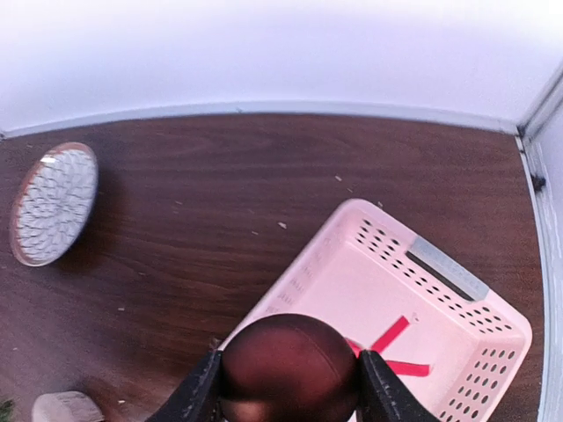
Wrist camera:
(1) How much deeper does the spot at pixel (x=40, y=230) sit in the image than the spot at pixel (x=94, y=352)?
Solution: about 0.072 m
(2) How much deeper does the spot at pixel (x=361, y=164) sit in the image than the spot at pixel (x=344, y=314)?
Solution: about 0.069 m
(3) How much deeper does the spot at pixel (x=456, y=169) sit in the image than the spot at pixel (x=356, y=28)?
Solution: about 0.044 m
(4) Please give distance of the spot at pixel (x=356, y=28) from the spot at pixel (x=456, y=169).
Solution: about 0.211 m
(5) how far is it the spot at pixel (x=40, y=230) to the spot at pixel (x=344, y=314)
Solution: about 0.466 m
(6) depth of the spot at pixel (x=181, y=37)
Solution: about 0.325 m
